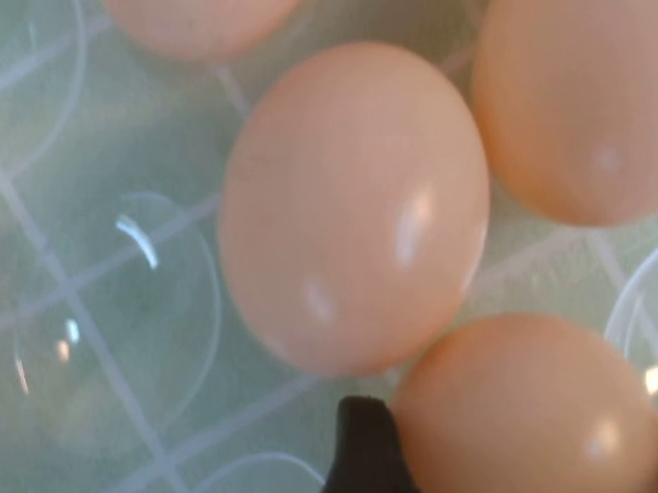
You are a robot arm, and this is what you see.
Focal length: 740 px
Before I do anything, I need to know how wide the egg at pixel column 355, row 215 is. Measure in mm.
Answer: approximately 41 mm
